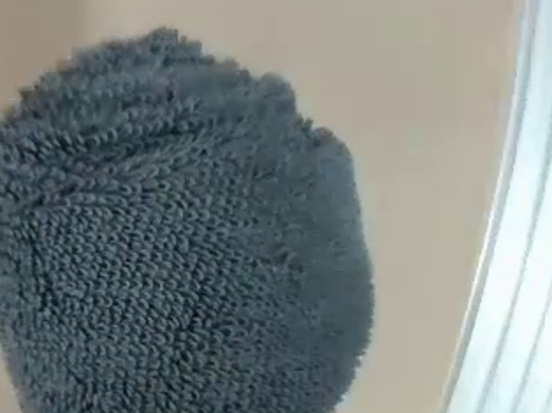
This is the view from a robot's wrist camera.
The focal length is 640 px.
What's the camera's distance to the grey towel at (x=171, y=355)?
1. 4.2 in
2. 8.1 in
1
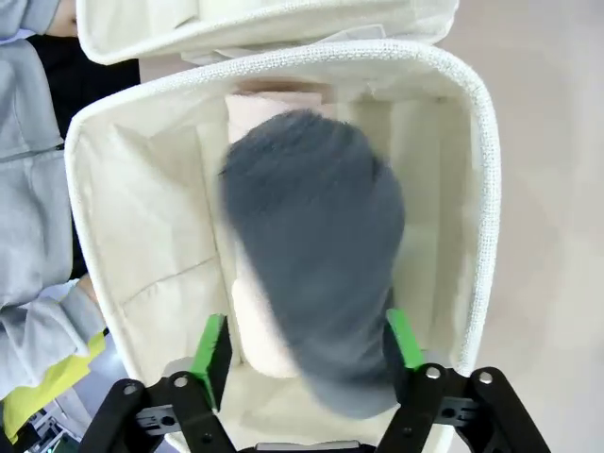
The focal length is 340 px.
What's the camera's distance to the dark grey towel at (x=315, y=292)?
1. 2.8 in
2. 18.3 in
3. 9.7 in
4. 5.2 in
4
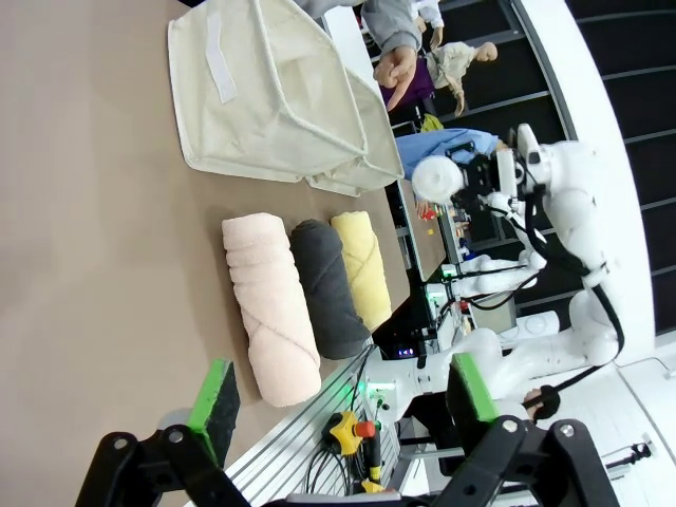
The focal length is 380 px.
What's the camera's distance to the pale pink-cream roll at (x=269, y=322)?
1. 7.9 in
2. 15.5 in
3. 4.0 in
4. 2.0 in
2
